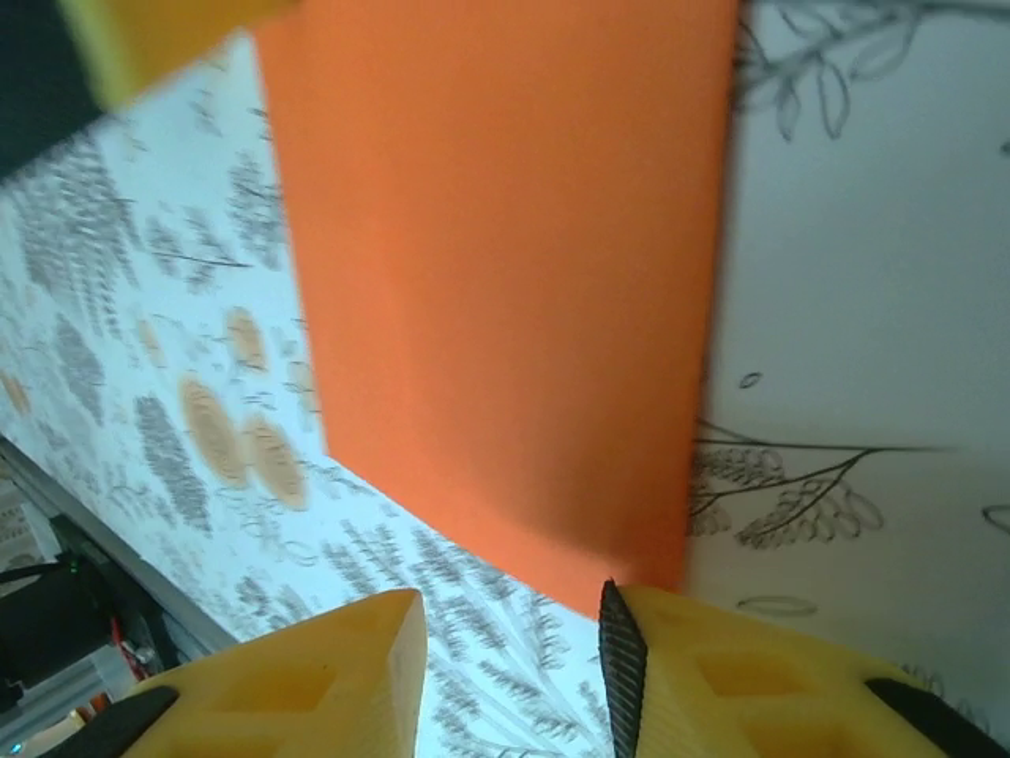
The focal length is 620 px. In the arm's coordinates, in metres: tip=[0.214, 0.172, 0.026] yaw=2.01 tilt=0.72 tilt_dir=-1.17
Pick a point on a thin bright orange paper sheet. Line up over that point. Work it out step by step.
Thin bright orange paper sheet: at (502, 166)
Going straight down, the gripper lands at: (581, 556)
Offset right in the picture: about -0.015 m
Offset up in the picture: about 0.062 m
Picture right, in the arm's axes = (cos(yaw), sin(yaw)) = (cos(2.01), sin(2.01)) = (-0.425, 0.905)
Picture up, in the arm's axes = (-sin(yaw), cos(yaw)) = (-0.905, -0.425)
Move = offset right * picture right + offset up * picture up = -0.015 * (-0.425, 0.905) + 0.062 * (-0.905, -0.425) = (-0.050, -0.040) m
Goal = tip + move = (0.214, 0.172) + (-0.050, -0.040) = (0.164, 0.132) m
Length of the move = sqrt((-0.050)^2 + (-0.040)^2) = 0.064 m
Lined up already (within 0.02 m)? 0.064 >= 0.02, so no
